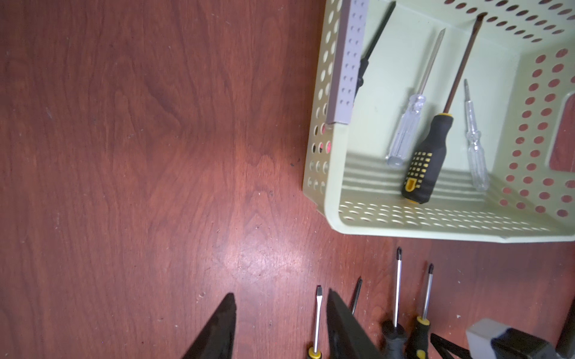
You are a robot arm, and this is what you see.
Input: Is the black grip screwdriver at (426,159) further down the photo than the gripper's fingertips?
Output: No
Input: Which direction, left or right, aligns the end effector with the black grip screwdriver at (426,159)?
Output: Right
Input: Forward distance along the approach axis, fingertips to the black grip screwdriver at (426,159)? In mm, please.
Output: 144 mm
